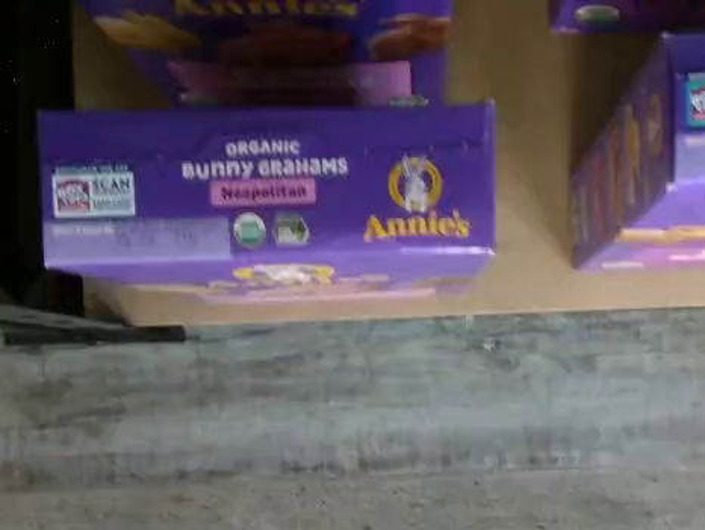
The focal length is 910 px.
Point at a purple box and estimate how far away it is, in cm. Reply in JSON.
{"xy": [274, 203], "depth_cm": 27.1}
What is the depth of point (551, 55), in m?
0.463
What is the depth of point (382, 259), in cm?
28.1
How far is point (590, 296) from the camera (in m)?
0.466
